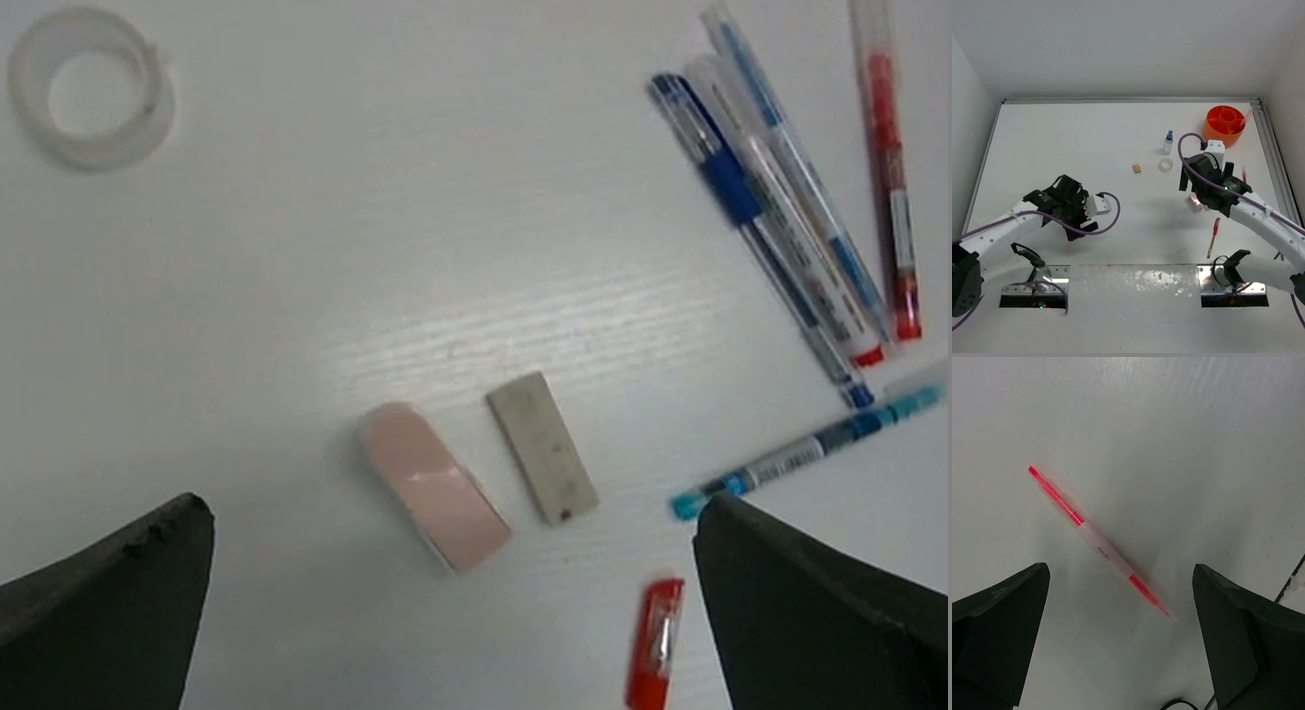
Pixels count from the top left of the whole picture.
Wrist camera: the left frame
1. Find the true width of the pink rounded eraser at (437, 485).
23 mm.
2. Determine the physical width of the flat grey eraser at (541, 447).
21 mm.
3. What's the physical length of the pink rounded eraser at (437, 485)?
61 mm.
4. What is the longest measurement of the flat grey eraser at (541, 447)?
53 mm.
